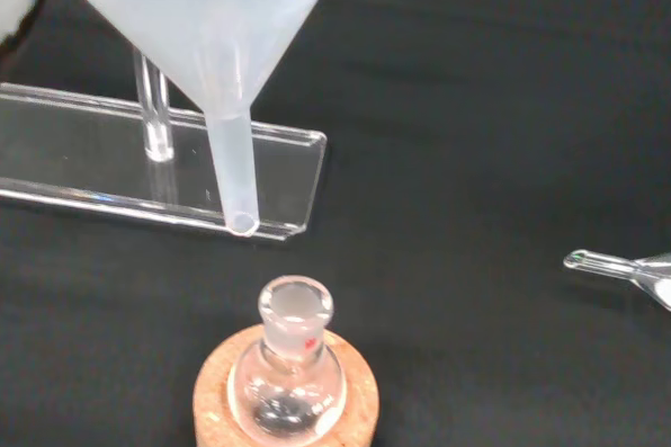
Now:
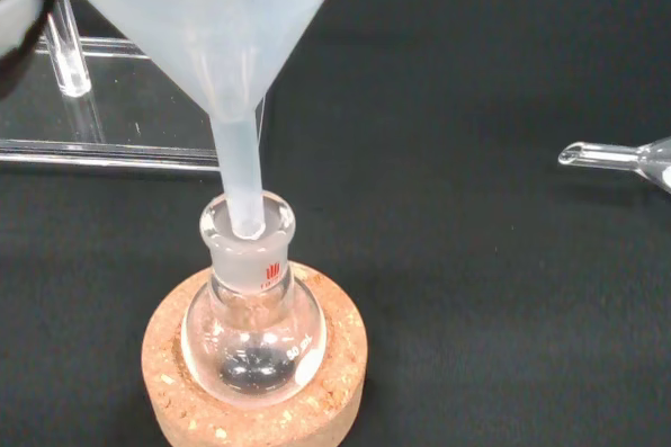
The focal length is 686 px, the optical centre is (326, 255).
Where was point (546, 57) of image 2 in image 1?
[566, 166]
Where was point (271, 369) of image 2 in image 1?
[298, 419]
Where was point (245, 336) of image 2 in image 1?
[280, 389]
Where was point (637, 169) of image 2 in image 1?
[632, 279]
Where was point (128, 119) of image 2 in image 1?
[201, 186]
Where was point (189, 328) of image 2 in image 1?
[236, 376]
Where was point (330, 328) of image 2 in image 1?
[349, 390]
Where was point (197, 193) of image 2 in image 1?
[250, 255]
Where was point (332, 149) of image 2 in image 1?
[368, 229]
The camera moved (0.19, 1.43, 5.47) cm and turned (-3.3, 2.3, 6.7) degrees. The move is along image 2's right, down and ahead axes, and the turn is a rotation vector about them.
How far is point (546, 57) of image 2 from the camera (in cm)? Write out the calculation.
In image 1: (566, 166)
Lens distortion: small
Without the rotation = (566, 166) rotated by (3.3, -2.3, -6.7) degrees = (524, 101)
Disparity in y = 101 - 57 = 44 px
Pixels from centre = 101 - 255 = -154 px
Depth = (focal length * move down - pixels from centre * move ahead) / disparity = (686 * 1.43 - (-154) * 5.47) / 44 = (980.98 - (-842.38)) / 44 = 1823.36 / 44 = 41.4 cm
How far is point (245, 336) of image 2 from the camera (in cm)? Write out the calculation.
In image 1: (280, 389)
Lens distortion: small
Without the rotation = (280, 389) rotated by (3.3, -2.3, -6.7) degrees = (266, 355)
Disparity in x = 266 - 245 = 21 px
Pixels from centre = 266 - 326 = -60 px
Depth = (focal length * move right - pixels from centre * move ahead) / disparity = (686 * 0.19 - (-60) * 5.47) / 21 = (130.34 - (-328.2)) / 21 = 458.54 / 21 = 21.8 cm
